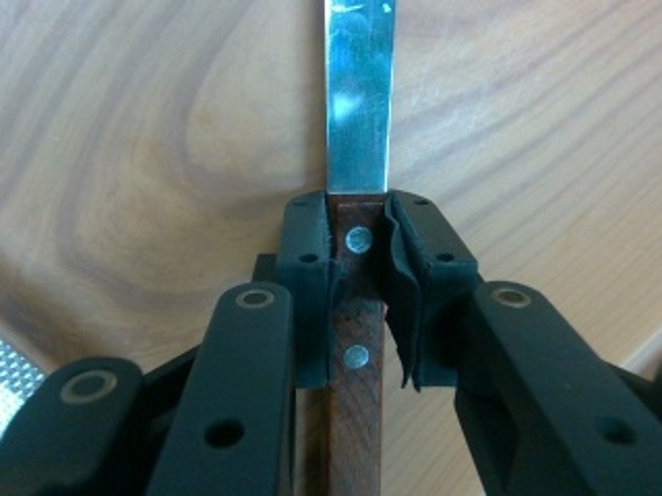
1. Give me the depth of the spot at (348, 207).
(A) 45.4 centimeters
(B) 16.0 centimeters
(C) 9.5 centimeters
(D) 27.0 centimeters
C
2. Check the photo: how much farther is the spot at (648, 125) than the spot at (520, 441)?
(A) 7.5 centimeters
(B) 4.4 centimeters
A
3. Give the depth of the spot at (298, 213) relative to the camera.
(A) 9.1 centimeters
(B) 14.2 centimeters
A
